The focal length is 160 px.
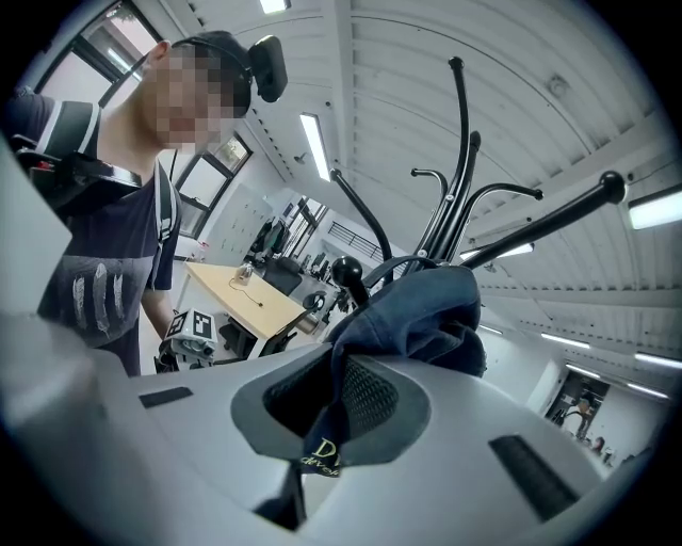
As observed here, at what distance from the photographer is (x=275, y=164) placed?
313.9 centimetres

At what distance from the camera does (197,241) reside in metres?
2.497

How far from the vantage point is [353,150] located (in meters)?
1.898

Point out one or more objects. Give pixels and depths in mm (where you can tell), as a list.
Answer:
- ball-tipped hook (346,272): 114 mm
- cloth (426,316)

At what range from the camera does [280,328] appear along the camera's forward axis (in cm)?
123.3

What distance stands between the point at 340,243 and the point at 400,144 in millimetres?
3615

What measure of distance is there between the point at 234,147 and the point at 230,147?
91mm

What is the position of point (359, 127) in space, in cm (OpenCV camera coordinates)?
(24.7, -160.5, 148.0)

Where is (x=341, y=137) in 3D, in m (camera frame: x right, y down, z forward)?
(0.041, -1.497, 1.536)

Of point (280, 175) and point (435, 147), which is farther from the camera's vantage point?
point (280, 175)

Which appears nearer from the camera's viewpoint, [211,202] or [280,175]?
[211,202]

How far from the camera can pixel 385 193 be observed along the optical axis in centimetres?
245.1

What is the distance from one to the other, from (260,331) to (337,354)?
1168 millimetres

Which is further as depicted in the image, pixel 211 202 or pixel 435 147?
pixel 211 202

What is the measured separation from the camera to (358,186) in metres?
2.683

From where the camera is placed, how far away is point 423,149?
132.6 cm

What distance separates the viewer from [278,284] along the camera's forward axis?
2.209 m

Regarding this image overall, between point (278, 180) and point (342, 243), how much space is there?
2.550 metres
